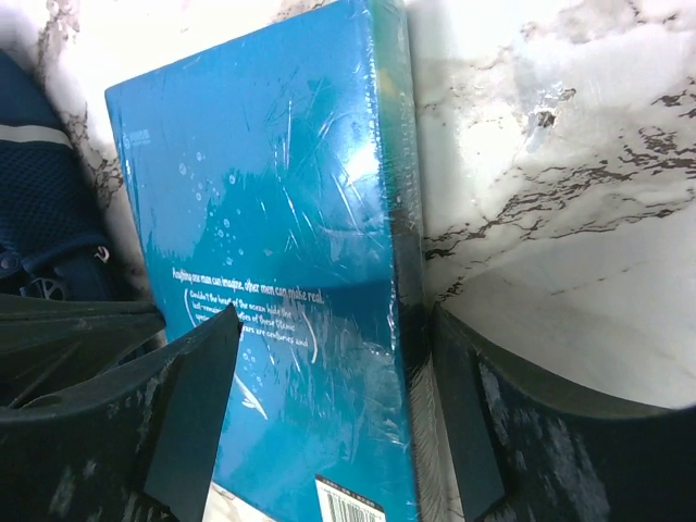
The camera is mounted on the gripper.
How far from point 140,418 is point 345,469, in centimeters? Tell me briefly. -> Approximately 10.4 centimetres.
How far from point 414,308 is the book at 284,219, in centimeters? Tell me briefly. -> Approximately 5.2 centimetres.
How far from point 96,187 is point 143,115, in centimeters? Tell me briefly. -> Approximately 12.7 centimetres.
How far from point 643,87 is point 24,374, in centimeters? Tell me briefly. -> Approximately 24.9 centimetres.
